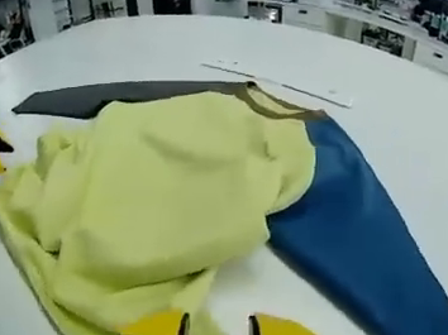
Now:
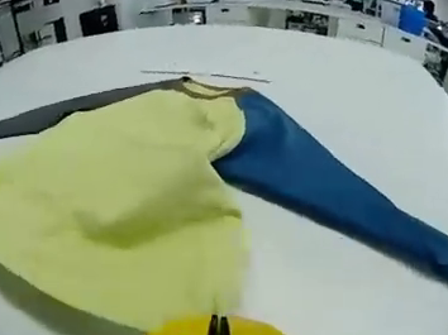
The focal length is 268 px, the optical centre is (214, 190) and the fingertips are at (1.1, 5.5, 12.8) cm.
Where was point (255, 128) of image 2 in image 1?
[326, 173]
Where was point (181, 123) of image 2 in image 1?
[238, 144]
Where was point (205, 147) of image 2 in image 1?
[262, 184]
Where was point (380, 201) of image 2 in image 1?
[439, 306]
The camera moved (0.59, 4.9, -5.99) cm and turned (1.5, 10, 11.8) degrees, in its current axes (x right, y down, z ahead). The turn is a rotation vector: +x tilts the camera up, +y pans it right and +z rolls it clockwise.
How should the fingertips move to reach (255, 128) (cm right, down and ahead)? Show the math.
In image 1: (326, 173)
Lens distortion: small
Corrected for the turn = (326, 173) rotated by (-1.5, -10, -11.8) degrees = (270, 164)
Shift in y = 164 - 128 = 36 px
Pixels from centre = 164 - 190 = -26 px
Depth = (focal length * move down - pixels from centre * move ahead) / shift = (268 * 4.9 - (-26) * (-5.99)) / 36 = (1313.2 - 155.74) / 36 = 1157.46 / 36 = 32.2 cm
Right of the camera ~ 5.0 cm
Down from the camera ~ -7.7 cm
Offset = (right, down, depth) - fingertips = (5.0, -7.7, 32.2) - (1.1, 5.5, 12.8) = (3.9, -13.2, 19.4) cm
Between the fingers? no
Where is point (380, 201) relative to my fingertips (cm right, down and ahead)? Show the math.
In image 1: (439, 306)
Lens distortion: too large to triangulate
Depth by eye ~ 22.4 cm
Right of the camera ~ 16.1 cm
Down from the camera ~ 1.1 cm
Offset = (right, down, depth) - fingertips = (16.1, 1.1, 22.4) - (1.1, 5.5, 12.8) = (15.0, -4.4, 9.6) cm
Between the fingers? no
